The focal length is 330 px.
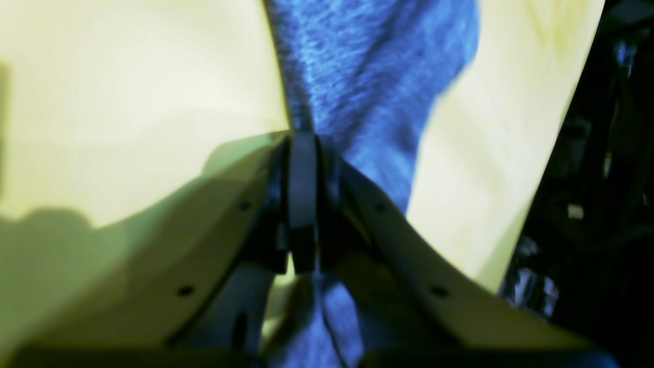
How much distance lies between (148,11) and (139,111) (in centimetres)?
3.1

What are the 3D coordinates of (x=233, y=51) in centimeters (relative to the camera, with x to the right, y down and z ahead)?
(-3.4, -4.8, 11.7)

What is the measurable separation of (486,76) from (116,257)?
0.247m

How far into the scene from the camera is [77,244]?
0.101 meters

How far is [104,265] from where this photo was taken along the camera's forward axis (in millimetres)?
106

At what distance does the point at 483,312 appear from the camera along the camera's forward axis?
58mm

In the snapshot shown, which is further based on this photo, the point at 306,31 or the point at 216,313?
the point at 306,31

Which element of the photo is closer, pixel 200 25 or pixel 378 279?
pixel 378 279

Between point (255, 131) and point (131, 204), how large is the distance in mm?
49

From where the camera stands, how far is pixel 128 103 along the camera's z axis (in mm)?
100

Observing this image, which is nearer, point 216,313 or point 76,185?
point 216,313

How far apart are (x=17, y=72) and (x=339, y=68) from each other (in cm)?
10.4

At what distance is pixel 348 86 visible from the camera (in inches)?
5.62

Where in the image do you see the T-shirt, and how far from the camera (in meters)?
[366,49], 0.145 meters

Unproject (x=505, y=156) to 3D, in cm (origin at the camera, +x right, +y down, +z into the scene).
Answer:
(15.6, -2.4, 28.4)

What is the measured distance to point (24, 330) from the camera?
0.096 meters

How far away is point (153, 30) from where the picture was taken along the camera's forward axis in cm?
10.0

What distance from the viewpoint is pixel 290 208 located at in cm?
9.9
